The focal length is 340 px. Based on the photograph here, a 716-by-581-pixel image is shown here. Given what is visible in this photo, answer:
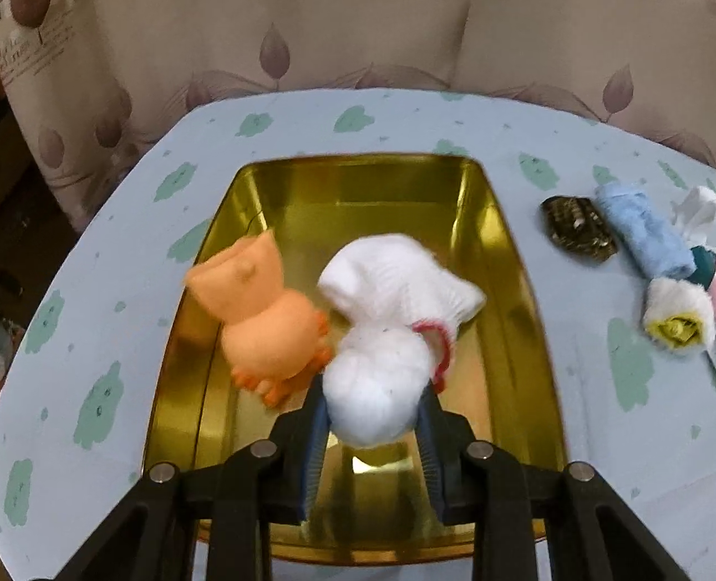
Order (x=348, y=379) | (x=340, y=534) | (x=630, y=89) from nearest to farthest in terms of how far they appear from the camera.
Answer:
(x=348, y=379) < (x=340, y=534) < (x=630, y=89)

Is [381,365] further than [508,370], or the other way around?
[508,370]

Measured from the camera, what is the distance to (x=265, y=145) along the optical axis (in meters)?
0.343

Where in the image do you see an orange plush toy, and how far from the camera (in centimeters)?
[266, 321], 15.2 centimeters

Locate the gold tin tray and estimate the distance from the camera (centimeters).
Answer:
(516, 266), 16.5 centimeters

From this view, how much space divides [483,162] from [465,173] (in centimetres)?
9.6

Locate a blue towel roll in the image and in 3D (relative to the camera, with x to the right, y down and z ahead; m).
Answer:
[643,230], at (0.239, -0.052, 0.209)

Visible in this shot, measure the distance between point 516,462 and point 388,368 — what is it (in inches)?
1.96

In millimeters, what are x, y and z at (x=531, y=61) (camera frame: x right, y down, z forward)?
(227, -308, 334)

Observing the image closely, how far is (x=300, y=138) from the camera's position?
0.347 metres

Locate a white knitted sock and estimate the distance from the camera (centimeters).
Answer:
[399, 285], 16.2 centimeters

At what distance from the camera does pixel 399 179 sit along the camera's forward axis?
24.4 centimetres

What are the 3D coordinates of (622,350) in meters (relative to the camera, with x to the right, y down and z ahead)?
(0.180, 0.041, 0.179)

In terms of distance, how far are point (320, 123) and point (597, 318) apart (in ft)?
1.139

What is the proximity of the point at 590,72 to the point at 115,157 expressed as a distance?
0.855 m

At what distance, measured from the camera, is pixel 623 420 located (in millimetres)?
151

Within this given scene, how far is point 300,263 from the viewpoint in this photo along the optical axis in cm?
23.6

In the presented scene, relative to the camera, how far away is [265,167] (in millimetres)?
233

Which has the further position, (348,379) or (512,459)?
(348,379)

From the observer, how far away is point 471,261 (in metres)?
0.228

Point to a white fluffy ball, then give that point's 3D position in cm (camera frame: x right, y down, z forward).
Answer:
(374,387), at (0.5, 3.0, 10.1)

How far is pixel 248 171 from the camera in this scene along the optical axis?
230 mm
